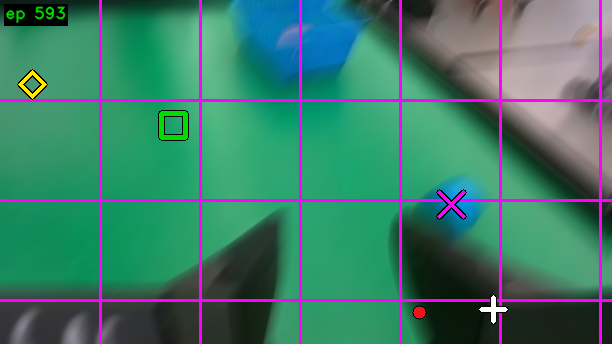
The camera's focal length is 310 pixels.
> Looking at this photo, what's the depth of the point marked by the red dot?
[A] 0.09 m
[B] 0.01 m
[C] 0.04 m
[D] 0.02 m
[A]
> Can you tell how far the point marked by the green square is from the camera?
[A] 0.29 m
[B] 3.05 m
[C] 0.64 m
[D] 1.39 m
[A]
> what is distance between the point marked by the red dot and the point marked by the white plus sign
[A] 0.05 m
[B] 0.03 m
[B]
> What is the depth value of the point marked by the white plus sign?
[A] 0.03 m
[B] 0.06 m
[B]
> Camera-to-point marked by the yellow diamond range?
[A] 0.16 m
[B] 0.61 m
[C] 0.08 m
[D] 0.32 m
[D]
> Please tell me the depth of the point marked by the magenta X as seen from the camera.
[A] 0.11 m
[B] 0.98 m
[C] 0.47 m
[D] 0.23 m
[D]
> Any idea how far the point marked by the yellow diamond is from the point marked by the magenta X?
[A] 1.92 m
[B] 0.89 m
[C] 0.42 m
[C]
